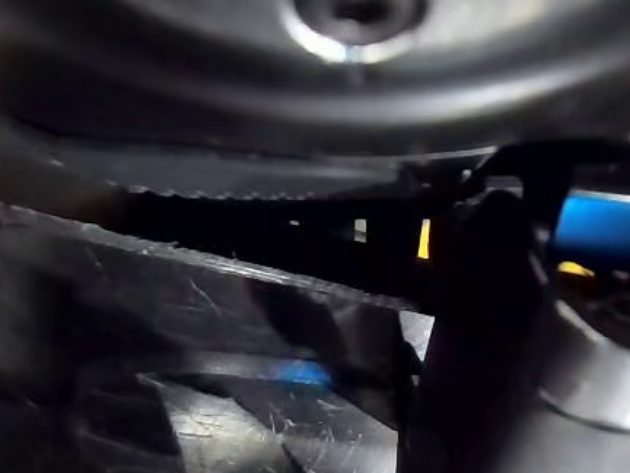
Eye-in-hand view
camera depth of the scratched housing @ (166, 424):
145 millimeters.
point (48, 32) z distance from camera:
50 millimeters.
farther target (point (91, 170), point (549, 298)):
Point (91, 170).
nearer to lens (point (165, 445) / point (25, 104)):
Point (25, 104).
point (289, 3) camera distance:
43 millimeters.
point (197, 441) depth estimate:
145 millimeters.
